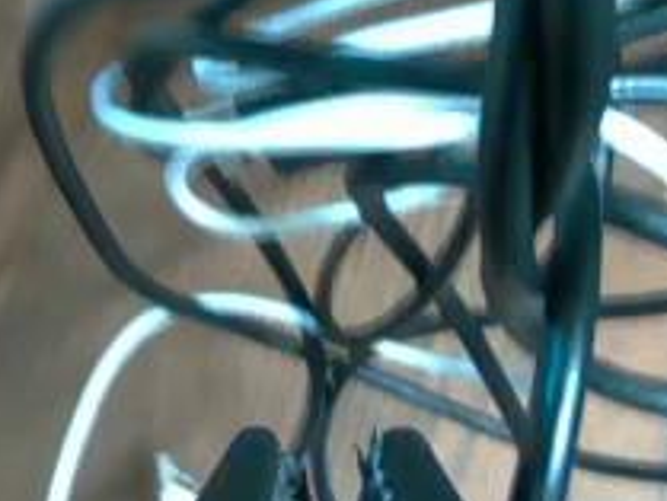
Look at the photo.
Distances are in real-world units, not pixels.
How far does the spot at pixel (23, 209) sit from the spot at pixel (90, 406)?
~3.2 inches.

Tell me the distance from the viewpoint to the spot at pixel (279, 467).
~3.4 inches.

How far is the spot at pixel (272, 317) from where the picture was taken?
~14.7 inches.

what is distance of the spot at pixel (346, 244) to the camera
~15.1 inches.

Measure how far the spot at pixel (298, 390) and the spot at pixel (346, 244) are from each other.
~2.2 inches.

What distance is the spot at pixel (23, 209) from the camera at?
~15.4 inches.

